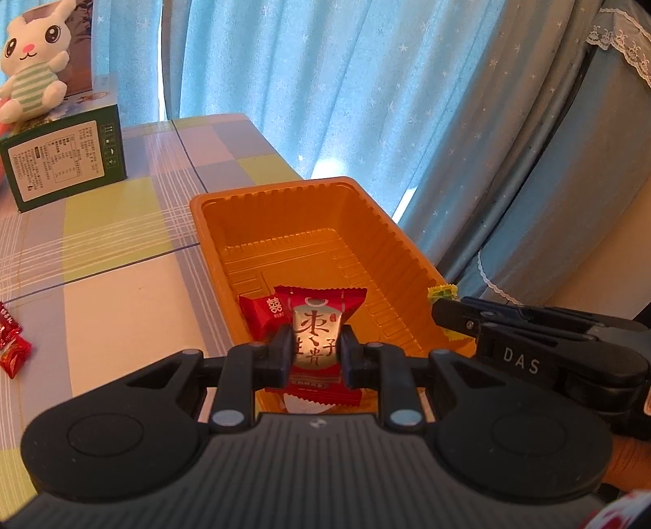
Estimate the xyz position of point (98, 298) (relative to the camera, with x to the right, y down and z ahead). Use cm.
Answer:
(-23.5, 4.4, 26.2)

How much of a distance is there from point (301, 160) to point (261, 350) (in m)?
0.771

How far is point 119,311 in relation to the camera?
261mm

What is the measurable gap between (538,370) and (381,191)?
897 mm

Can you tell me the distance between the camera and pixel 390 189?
93.8 cm

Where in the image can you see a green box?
[61, 161]

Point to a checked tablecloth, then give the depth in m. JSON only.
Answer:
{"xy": [122, 293], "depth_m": 0.276}

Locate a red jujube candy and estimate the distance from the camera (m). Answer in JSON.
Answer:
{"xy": [315, 338], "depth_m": 0.142}

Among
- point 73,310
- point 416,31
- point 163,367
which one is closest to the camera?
point 163,367

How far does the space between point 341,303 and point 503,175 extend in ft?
3.617

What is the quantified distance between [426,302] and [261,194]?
218 millimetres

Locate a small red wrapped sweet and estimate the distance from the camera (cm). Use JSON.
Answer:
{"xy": [263, 315], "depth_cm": 25.2}

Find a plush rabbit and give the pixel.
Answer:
(31, 77)

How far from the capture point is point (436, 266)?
1.343 m

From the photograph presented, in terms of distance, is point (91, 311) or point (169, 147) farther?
point (169, 147)

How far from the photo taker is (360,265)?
0.379m

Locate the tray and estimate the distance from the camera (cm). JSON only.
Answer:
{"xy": [411, 261], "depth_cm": 32.1}

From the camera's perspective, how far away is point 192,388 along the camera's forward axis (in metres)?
0.078

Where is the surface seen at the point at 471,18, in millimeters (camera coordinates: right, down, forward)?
(407, -631, 535)

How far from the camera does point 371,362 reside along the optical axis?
10.3 cm

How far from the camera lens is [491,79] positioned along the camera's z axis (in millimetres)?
755

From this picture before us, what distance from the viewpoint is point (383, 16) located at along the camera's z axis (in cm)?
57.0

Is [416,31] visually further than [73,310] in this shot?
Yes
